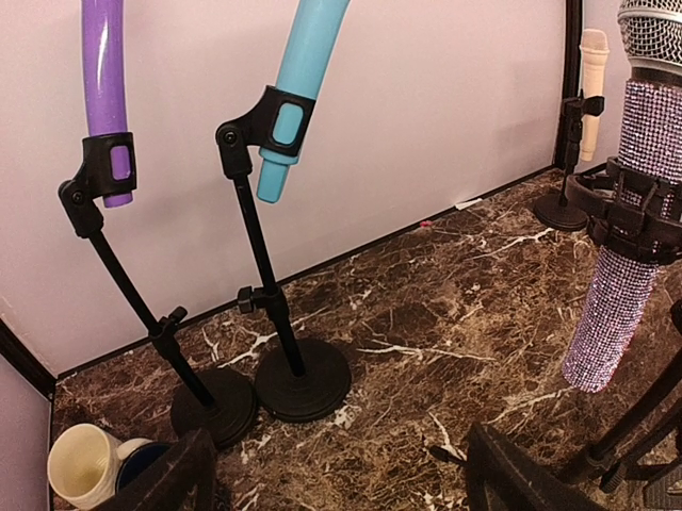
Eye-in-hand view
After giving the photo a quarter turn to the right, is the gripper above or below the cream mug?
Below.
If a divider were set up midway between the cream mug and the glittery microphone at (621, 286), which compartment would the glittery microphone end up in, from the camera's view: left or right?
Right.
When packing items in order from the camera's right side to its left side, would the gripper be packed after the glittery microphone?
Yes.
Which way should the tripod stand at (216, 399) slide to reach the nearer side edge of the photo, right or left?
Left.
If they were matching objects, which would take up more pixels in this wrist-camera shot, the glittery microphone or the cream mug?
The glittery microphone.
Which way should the tripod stand at (216, 399) slide to reach the farther side edge of the photo, right or left?
Right.
